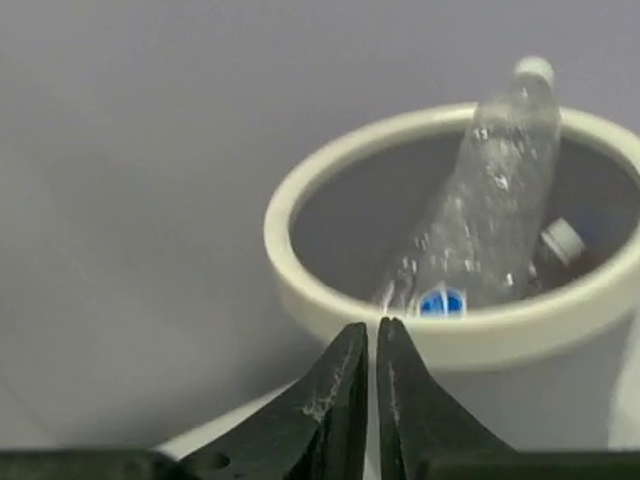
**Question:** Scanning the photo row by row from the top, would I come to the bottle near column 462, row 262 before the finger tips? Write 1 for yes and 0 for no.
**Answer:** 1

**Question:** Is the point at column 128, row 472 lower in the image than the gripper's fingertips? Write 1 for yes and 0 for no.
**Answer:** 1

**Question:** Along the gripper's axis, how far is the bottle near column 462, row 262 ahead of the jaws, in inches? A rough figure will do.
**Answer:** 9 in

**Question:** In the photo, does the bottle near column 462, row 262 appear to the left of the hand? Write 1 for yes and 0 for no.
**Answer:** 0

